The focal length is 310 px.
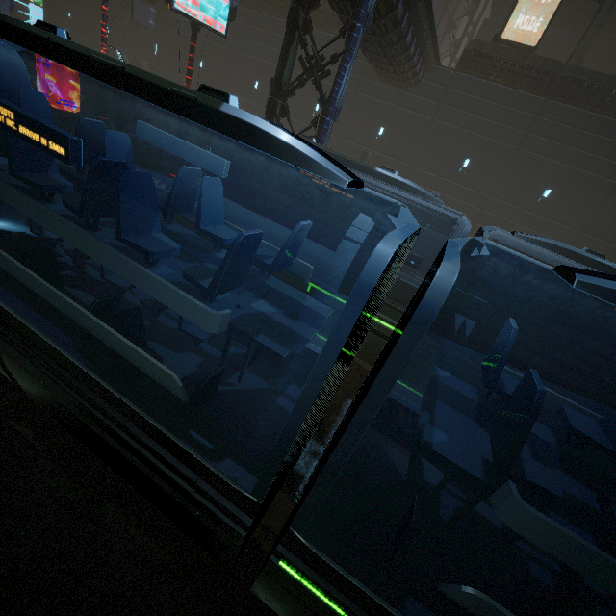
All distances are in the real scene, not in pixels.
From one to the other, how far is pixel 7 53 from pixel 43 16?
4452 centimetres

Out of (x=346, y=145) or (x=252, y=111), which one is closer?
(x=346, y=145)

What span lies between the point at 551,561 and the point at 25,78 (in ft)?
39.1

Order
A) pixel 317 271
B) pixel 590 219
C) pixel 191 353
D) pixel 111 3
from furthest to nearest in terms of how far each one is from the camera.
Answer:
pixel 111 3
pixel 590 219
pixel 317 271
pixel 191 353

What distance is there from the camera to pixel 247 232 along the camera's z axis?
9.48 ft

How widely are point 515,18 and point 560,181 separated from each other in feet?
60.4

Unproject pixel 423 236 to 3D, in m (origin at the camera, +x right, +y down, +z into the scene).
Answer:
(9.17, -5.67, 24.36)

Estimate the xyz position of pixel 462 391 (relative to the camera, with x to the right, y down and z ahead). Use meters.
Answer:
(1.85, 1.00, 3.69)

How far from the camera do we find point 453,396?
12.0 ft

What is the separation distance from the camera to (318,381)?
246 centimetres

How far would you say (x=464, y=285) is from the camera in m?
22.5

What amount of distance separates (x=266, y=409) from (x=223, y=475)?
5.96 feet

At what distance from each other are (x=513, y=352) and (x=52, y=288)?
31.4 feet

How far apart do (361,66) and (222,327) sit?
26.7 meters

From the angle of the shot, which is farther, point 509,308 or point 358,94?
point 358,94

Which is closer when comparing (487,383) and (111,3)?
(487,383)

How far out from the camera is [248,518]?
3197 mm

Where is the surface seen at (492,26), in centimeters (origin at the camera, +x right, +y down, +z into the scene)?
(1594, -2435, 2664)

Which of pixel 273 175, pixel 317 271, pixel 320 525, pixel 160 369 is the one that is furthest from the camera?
pixel 273 175

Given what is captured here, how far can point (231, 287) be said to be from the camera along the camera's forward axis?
10.8 ft

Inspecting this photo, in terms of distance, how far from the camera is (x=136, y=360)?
11.5ft

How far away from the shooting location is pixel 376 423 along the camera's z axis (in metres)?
5.25

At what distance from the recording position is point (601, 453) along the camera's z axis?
768cm
